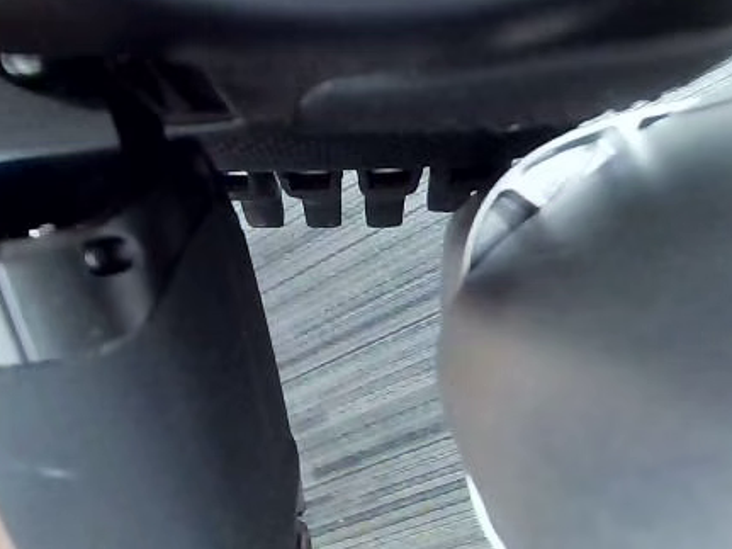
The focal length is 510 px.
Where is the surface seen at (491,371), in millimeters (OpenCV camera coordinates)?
(31, 24, 129)

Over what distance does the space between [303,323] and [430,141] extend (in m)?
0.587

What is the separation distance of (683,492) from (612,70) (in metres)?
0.092

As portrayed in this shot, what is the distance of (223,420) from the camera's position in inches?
2.51

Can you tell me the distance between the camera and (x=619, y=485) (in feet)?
0.380

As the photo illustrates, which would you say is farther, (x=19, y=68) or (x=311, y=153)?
(x=311, y=153)

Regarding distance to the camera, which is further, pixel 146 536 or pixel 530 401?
pixel 530 401

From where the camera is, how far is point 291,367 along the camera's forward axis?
0.657 meters

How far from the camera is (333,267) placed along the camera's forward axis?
2.093 ft

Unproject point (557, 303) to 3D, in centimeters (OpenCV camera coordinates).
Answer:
(4.1, 0.6, 11.4)

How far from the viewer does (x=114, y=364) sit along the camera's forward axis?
0.051m

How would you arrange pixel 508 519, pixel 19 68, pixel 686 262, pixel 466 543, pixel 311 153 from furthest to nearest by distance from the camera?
pixel 466 543, pixel 508 519, pixel 686 262, pixel 311 153, pixel 19 68

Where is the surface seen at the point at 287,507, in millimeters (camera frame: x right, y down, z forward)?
(-13, 38, 81)

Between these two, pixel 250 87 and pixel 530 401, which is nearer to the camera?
pixel 250 87

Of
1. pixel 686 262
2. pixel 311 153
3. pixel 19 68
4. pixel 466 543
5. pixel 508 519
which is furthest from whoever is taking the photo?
pixel 466 543

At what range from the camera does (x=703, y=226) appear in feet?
0.336

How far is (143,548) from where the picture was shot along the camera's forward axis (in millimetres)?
62

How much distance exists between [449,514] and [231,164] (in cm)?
62.2

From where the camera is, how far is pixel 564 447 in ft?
0.404

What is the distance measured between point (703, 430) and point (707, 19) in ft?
0.282

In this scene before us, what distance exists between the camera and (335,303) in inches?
25.17

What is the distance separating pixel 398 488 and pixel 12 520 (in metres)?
0.620

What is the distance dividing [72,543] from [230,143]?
0.176 ft
